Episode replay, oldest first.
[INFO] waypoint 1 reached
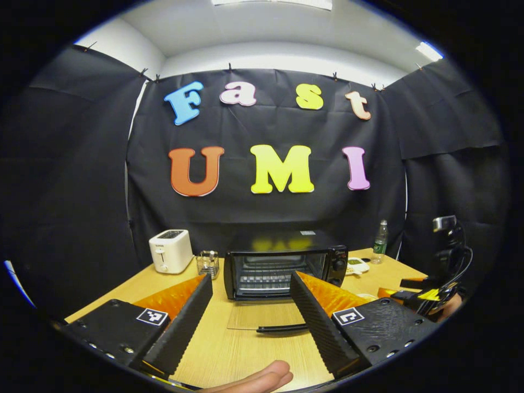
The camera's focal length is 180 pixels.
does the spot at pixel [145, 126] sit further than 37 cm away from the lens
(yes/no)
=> Yes
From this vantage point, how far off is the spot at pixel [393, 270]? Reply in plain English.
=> The spot at pixel [393, 270] is at a depth of 49.3 cm.
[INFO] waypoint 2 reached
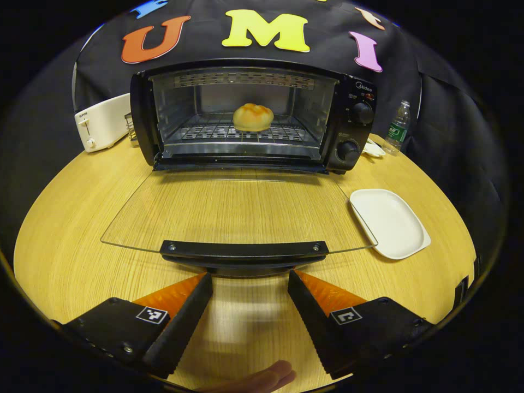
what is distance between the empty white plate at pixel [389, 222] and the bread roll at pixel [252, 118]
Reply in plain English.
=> The direct distance between the empty white plate at pixel [389, 222] and the bread roll at pixel [252, 118] works out to 27.4 cm.
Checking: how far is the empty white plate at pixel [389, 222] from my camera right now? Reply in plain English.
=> The empty white plate at pixel [389, 222] lies at roughly 20.5 cm from the camera.
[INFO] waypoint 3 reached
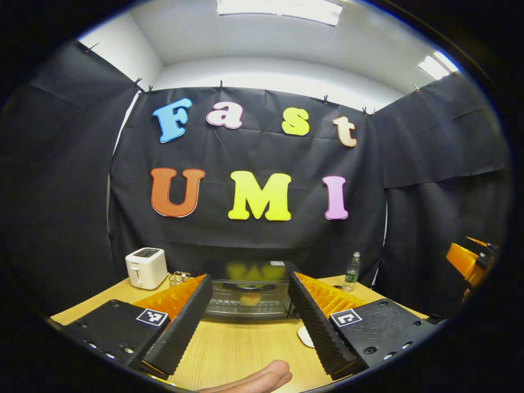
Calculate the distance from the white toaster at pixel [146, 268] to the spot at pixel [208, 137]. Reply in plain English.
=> The actual distance between the white toaster at pixel [146, 268] and the spot at pixel [208, 137] is close to 78.8 cm.
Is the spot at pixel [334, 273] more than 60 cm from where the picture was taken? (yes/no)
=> Yes
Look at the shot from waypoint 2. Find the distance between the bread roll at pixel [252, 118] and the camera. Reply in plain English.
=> The distance from the camera to the bread roll at pixel [252, 118] is 24.3 cm.
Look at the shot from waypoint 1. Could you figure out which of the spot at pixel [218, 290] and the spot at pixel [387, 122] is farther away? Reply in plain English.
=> As for the spot at pixel [218, 290] and the spot at pixel [387, 122], the farther away is the spot at pixel [387, 122].
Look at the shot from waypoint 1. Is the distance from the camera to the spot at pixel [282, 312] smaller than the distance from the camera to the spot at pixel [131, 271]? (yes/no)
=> Yes
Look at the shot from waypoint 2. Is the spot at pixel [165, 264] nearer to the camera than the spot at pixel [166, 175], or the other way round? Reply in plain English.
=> For the spot at pixel [166, 175] versus the spot at pixel [165, 264], closer to the camera is the spot at pixel [165, 264].
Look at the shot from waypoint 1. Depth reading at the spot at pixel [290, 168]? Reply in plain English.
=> The camera's distance to the spot at pixel [290, 168] comes out to 86.9 cm.
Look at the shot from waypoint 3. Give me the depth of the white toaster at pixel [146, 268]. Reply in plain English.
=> The range from the camera to the white toaster at pixel [146, 268] is 47.5 cm.
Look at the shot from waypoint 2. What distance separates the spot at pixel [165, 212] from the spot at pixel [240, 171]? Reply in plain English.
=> The 3D distance between the spot at pixel [165, 212] and the spot at pixel [240, 171] comes to 13.5 cm.
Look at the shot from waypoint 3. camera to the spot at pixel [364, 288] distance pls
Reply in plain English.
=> The range from the camera to the spot at pixel [364, 288] is 57.6 cm.
